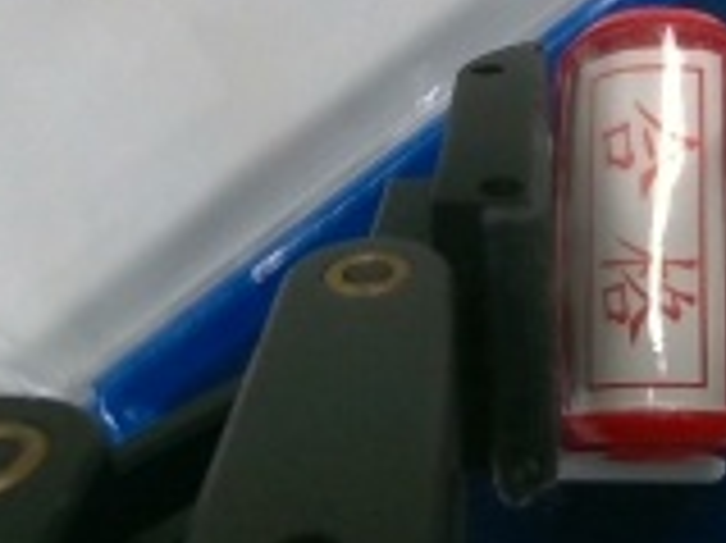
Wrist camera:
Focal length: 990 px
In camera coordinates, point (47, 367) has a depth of 17.0 cm.
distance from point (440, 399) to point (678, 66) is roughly 5.4 cm
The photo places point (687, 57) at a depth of 10.2 cm.
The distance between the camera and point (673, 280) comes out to 9.7 cm.
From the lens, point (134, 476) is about 7.8 cm away.
